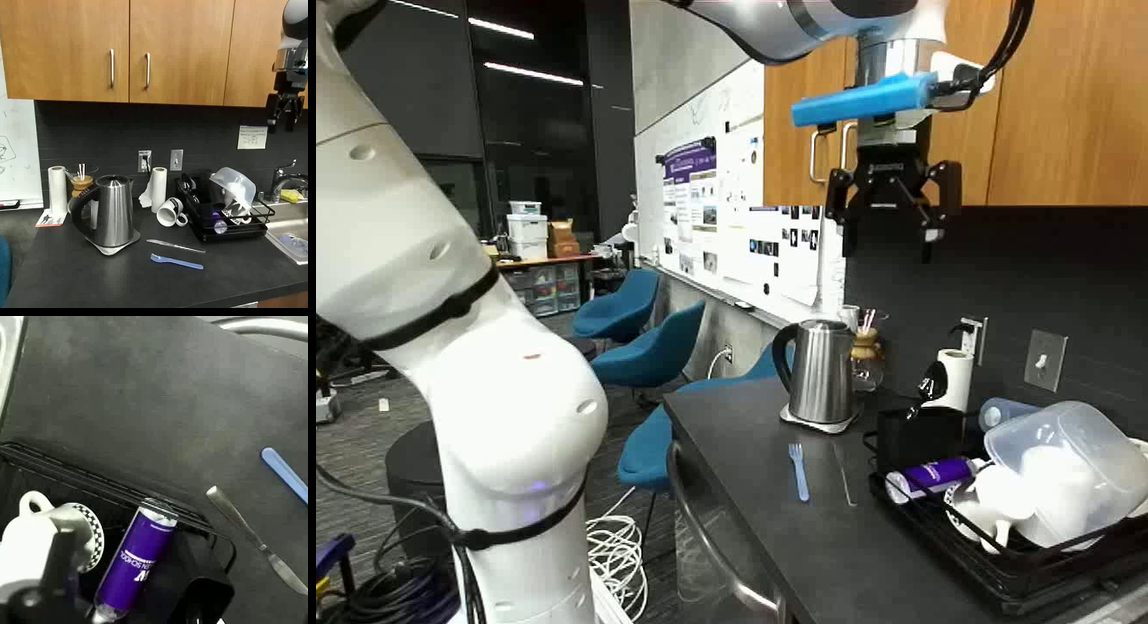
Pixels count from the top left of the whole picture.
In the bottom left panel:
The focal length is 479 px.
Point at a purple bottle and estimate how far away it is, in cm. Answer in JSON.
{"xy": [136, 561], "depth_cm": 56.0}
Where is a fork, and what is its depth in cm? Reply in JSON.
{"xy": [303, 492], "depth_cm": 62.6}
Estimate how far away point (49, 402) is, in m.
0.582
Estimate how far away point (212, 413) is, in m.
0.590
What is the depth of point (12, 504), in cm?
59.6
